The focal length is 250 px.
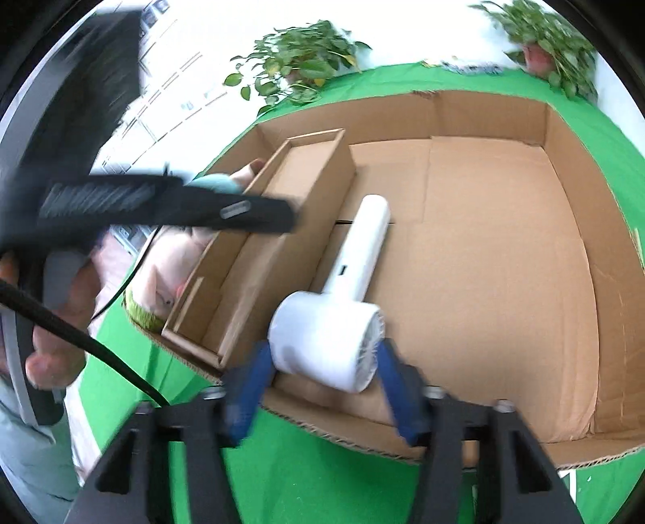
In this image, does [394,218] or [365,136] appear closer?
[394,218]

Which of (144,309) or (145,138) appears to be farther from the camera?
(145,138)

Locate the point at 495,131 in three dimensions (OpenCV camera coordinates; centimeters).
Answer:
(24.0, -19.9, 23.4)

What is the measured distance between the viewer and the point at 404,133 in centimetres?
29.8

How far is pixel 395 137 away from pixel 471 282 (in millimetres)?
247

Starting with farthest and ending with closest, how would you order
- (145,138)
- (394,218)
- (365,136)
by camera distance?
1. (145,138)
2. (365,136)
3. (394,218)

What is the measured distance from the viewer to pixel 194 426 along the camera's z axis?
6.2 centimetres

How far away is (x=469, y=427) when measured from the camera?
2.53 inches

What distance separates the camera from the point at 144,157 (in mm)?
2041

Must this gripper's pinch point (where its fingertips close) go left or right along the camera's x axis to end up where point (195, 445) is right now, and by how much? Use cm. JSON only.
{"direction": "left", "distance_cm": 3.8}

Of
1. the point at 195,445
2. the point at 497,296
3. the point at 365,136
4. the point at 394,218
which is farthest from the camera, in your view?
the point at 365,136

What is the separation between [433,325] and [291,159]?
0.236m

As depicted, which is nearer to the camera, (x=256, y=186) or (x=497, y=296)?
(x=497, y=296)

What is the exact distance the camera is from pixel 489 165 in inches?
8.82

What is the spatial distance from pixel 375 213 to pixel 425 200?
64 millimetres

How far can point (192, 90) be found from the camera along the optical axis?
124.6 cm

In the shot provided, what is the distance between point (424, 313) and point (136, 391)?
34.6cm

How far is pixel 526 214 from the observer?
175 millimetres

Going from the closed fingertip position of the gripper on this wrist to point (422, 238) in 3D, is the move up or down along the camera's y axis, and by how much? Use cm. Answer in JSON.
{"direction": "up", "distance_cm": 7.0}

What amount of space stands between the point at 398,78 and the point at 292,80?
0.389 meters

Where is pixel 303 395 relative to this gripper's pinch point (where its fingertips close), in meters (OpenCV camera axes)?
(-0.015, 0.055, 0.045)

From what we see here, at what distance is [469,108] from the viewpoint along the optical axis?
0.226 meters

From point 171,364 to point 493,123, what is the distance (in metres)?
0.502

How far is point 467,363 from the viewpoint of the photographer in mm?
142

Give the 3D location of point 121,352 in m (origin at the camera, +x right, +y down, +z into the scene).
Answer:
(-0.307, 0.117, 0.274)

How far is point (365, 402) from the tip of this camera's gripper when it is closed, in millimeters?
63

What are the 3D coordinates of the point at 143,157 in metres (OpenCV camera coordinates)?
(-2.029, -1.355, 2.040)
